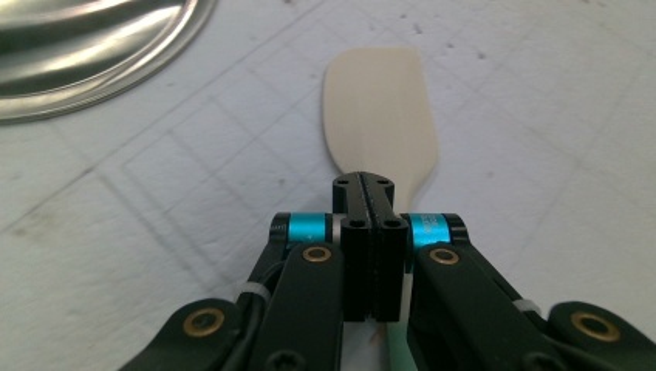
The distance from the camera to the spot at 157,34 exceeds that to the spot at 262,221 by 1.0 inches.
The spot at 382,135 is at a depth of 5.0 inches.
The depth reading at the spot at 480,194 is 4.7 inches.
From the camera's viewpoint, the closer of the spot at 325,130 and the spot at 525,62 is the spot at 325,130.
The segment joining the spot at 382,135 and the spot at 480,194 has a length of 1.6 inches.
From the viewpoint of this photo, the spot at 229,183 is 4.5 inches away.
